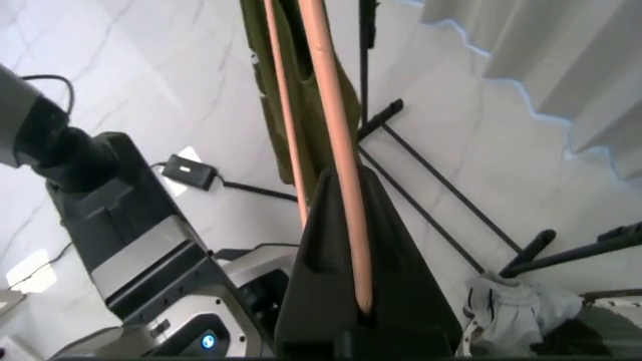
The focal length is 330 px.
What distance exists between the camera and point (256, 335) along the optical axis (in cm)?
43.4

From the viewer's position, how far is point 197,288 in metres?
0.457

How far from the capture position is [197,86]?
156.6 cm

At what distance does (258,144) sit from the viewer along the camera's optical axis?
138.2 centimetres

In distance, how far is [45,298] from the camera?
127.5cm

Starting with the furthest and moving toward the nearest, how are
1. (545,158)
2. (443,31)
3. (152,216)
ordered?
1. (443,31)
2. (545,158)
3. (152,216)

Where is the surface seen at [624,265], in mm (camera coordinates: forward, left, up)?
(1020, -981, -272)

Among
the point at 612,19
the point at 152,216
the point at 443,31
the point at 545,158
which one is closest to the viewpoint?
the point at 152,216

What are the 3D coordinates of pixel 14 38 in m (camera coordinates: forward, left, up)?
(1.898, 1.829, 0.852)

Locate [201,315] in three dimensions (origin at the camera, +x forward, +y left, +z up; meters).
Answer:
(0.431, 0.160, -0.182)

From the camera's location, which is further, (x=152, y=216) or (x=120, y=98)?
(x=120, y=98)

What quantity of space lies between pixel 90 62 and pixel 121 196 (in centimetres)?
168.2

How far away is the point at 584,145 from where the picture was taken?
1.158 metres

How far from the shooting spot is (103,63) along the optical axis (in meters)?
1.719

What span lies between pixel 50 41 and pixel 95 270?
6.859 feet

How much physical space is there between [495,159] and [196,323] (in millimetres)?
1167

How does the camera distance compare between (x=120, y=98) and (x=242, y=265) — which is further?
(x=120, y=98)

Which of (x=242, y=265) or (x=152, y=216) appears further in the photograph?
(x=242, y=265)

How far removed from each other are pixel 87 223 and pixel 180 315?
0.217m

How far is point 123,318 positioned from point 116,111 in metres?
1.439

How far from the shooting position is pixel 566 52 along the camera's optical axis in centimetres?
107.3

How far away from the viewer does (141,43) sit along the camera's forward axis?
173.9 cm

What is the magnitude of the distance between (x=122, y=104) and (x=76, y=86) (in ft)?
1.116
